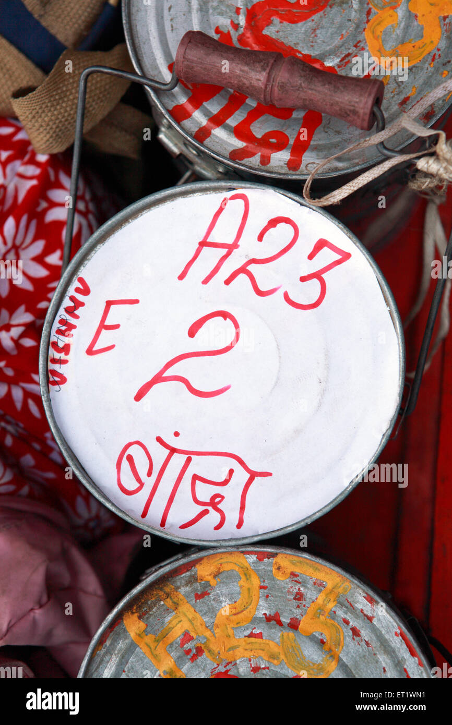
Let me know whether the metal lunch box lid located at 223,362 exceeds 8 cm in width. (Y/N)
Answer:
Y
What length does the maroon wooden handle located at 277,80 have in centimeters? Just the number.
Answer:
8
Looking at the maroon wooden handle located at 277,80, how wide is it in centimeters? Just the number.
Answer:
2
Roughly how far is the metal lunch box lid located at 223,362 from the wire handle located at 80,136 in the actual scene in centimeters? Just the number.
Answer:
11
